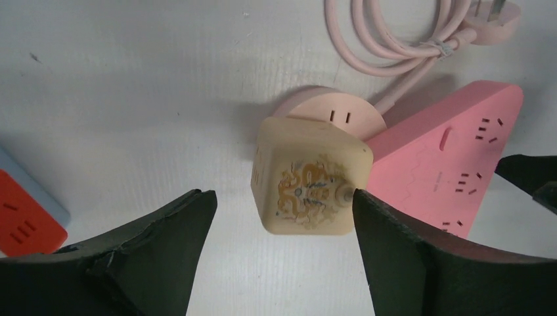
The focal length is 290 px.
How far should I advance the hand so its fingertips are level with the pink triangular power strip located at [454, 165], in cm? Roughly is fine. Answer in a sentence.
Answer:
The pink triangular power strip located at [454, 165] lies ahead of the gripper tips, along the gripper axis, by 6 cm.
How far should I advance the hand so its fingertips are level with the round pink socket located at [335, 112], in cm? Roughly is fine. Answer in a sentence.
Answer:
The round pink socket located at [335, 112] lies ahead of the gripper tips, along the gripper axis, by 8 cm.
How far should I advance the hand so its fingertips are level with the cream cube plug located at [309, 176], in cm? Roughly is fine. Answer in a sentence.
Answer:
The cream cube plug located at [309, 176] lies ahead of the gripper tips, along the gripper axis, by 1 cm.
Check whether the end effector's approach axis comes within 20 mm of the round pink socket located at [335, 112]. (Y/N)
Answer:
N
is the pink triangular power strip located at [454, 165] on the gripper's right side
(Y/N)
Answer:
Y
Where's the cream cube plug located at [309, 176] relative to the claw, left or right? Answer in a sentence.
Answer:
Aligning the TCP with the cream cube plug located at [309, 176] requires a shift to the right.
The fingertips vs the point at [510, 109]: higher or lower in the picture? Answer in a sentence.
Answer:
In the picture, the fingertips appear lower than the point at [510, 109].
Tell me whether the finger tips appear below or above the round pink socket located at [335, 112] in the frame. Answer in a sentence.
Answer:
The finger tips appear below the round pink socket located at [335, 112] in the frame.
